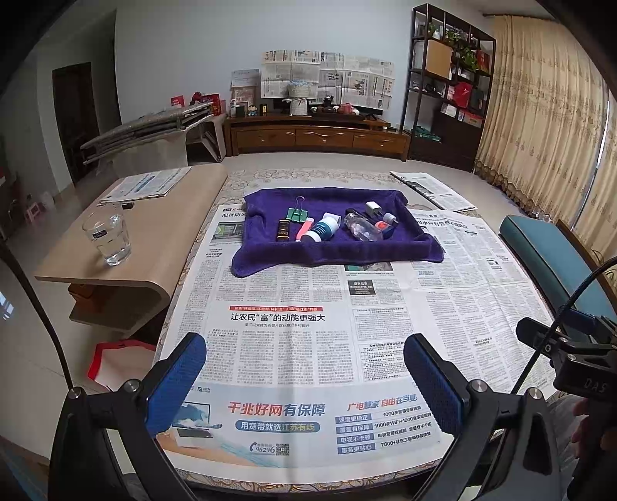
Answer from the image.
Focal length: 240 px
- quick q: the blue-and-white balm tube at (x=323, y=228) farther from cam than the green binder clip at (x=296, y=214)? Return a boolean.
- False
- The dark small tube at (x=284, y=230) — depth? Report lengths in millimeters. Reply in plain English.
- In camera coordinates, the dark small tube at (x=284, y=230) has a depth of 445 mm.
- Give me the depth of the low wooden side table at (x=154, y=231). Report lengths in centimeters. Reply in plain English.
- The camera is separated from the low wooden side table at (x=154, y=231) by 39 cm.
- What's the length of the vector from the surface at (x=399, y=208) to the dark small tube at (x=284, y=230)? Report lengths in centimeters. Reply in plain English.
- Measured in 3D, the distance from the surface at (x=399, y=208) to the dark small tube at (x=284, y=230) is 27 cm.
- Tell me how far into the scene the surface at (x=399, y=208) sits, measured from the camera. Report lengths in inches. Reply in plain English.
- The camera is separated from the surface at (x=399, y=208) by 20 in.
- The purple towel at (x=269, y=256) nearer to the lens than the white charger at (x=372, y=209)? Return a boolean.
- True
